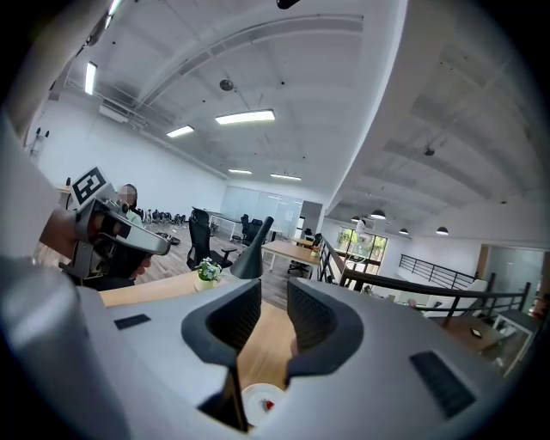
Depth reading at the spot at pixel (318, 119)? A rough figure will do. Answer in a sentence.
The photo places the spot at pixel (318, 119) at a depth of 245 cm.
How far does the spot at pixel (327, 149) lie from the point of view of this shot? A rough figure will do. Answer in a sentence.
From where the picture was taken, the spot at pixel (327, 149) is about 343 cm away.
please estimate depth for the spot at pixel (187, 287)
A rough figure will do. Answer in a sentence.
The spot at pixel (187, 287) appears at a camera distance of 62 cm.
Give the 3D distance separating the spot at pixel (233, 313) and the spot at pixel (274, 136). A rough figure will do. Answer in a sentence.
The straight-line distance between the spot at pixel (233, 313) and the spot at pixel (274, 136) is 427 cm.
